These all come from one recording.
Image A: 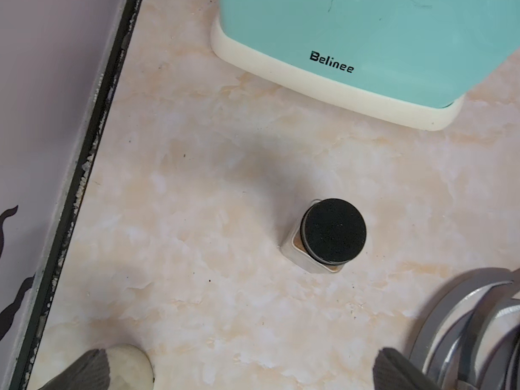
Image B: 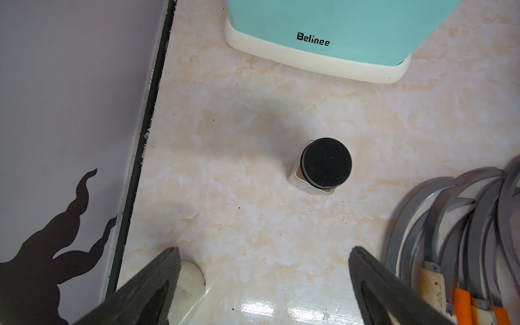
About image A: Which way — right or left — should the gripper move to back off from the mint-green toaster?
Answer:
Left
